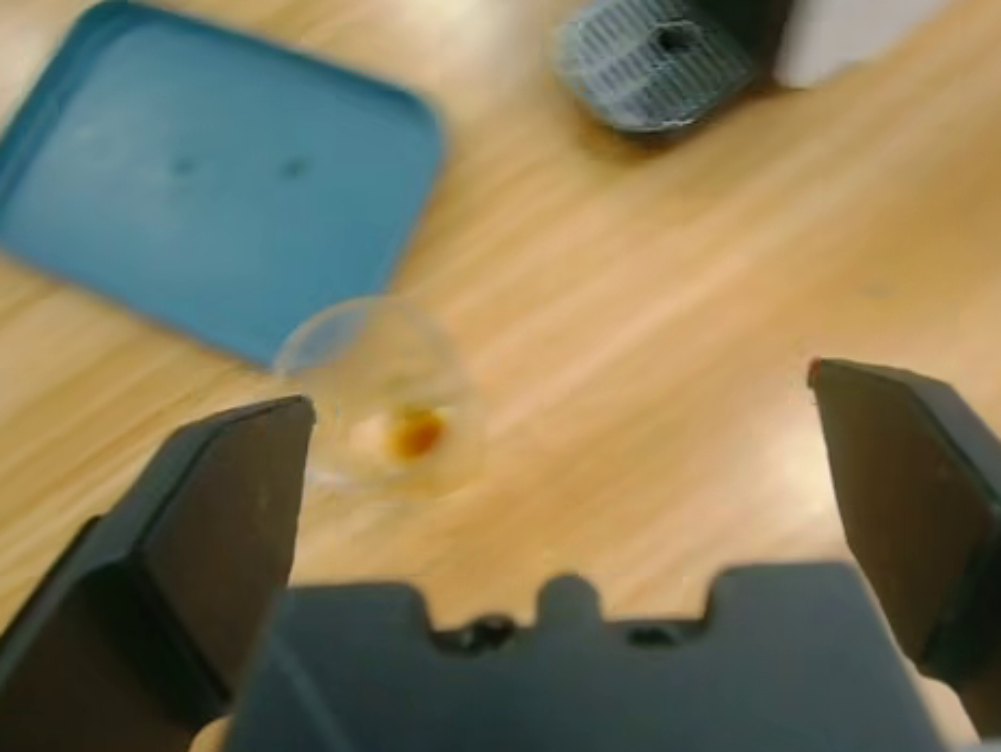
Input: I'm wondering whether the tray at (206,174) is less wide than 0.1 metres. (Y/N)
Output: N
Input: Need depth of the little light-brown coffee at (414,432) from the camera. Report lengths in m. Leave out the unit.
Output: 0.316
Input: What's the 3D distance the little light-brown coffee at (414,432) to the tray at (206,174)? Report lengths in m. Leave out the unit.
Output: 0.187
